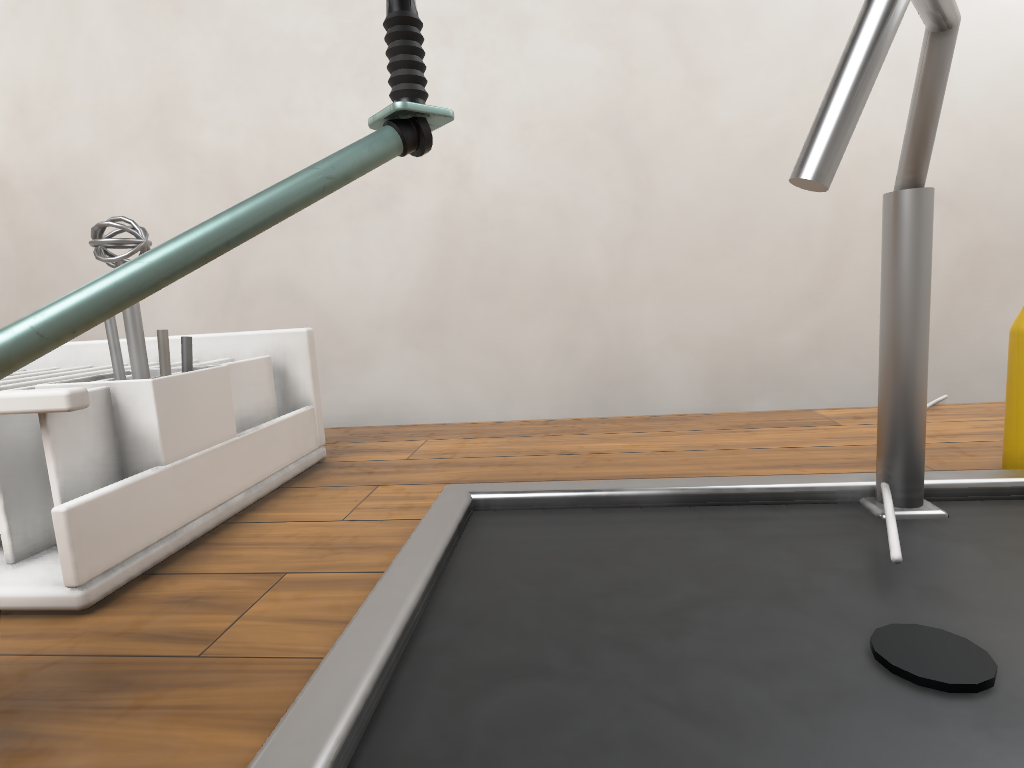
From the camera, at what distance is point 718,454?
918mm

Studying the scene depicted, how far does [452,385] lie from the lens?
144.6 centimetres

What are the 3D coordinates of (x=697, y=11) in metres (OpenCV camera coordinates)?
(0.397, -0.797, 1.267)

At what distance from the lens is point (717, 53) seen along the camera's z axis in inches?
50.17

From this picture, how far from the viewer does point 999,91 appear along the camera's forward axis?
1.226 metres

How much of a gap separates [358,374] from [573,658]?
1156mm

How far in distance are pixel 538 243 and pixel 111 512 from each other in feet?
3.370

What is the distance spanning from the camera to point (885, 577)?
19.65 inches

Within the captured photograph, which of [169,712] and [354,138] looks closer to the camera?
[169,712]

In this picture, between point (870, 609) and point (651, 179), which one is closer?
point (870, 609)

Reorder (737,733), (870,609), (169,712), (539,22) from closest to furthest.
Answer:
(737,733), (169,712), (870,609), (539,22)

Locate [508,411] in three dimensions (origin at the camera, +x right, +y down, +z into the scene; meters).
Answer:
(-0.009, 0.067, 1.440)

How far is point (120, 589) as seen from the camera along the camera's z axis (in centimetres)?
57.9

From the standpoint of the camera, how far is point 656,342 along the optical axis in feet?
4.517

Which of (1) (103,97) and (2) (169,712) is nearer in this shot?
(2) (169,712)

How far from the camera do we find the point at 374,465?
0.980 metres

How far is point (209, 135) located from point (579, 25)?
0.904 meters

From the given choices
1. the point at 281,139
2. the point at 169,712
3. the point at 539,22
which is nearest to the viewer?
the point at 169,712

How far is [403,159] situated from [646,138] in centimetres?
55.6

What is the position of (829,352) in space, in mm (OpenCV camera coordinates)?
(717, -71, 1338)

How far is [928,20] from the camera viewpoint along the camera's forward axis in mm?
497

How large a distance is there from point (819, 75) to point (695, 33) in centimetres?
27.7

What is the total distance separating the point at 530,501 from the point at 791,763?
42.2 cm
